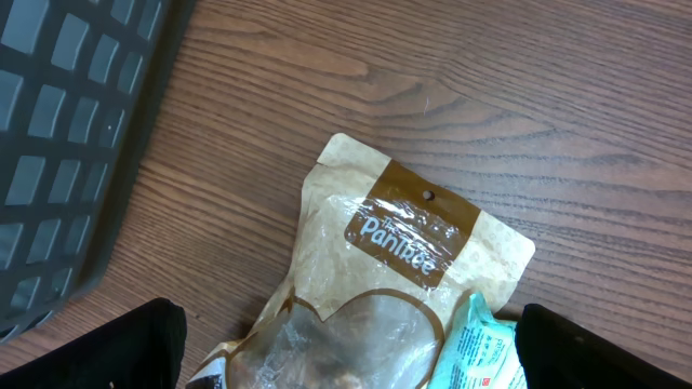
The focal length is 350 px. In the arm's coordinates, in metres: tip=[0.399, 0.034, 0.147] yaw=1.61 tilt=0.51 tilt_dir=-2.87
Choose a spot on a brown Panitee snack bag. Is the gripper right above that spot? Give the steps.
Brown Panitee snack bag: pixel (402, 249)
Where the gripper would land: (371, 257)
Offset right in the picture ≈ 0.020 m
Offset up in the picture ≈ 0.005 m
Picture right, in the arm's axes = (cos(yaw), sin(yaw)) = (cos(1.61), sin(1.61)) = (-0.039, 0.999)
Picture up, in the arm's axes = (-sin(yaw), cos(yaw)) = (-0.999, -0.039)
Move = offset right × picture right + offset up × picture up = 0.020 × (-0.039, 0.999) + 0.005 × (-0.999, -0.039) = (-0.006, 0.020) m
Goal = tip + move = (0.399, 0.034) + (-0.006, 0.020) = (0.393, 0.054) m
Distance to move = √((-0.006)² + 0.020²) = 0.021 m
Lined up (within 0.02 m)? 0.021 ≥ 0.02, so no
